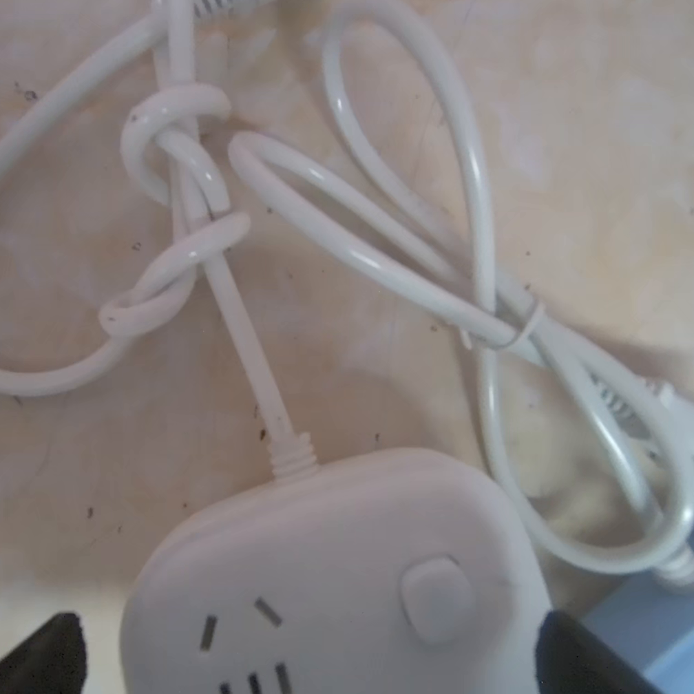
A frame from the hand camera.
Input: Relative to my fingertips, how far to the side is the white strip near (325, 542)? (Unit: inches) Use a full sentence.
Output: Seen from the wrist camera, the white strip near (325, 542) is offset from the fingertips by 0.2 inches to the right.
Input: Quick check: fingertips to the white strip near (325, 542), along the approach axis, how far? (Unit: inches) Use a full sentence.
Output: Only counting the approach direction, the white strip near (325, 542) is forward of the fingertip plane by 0.7 inches.
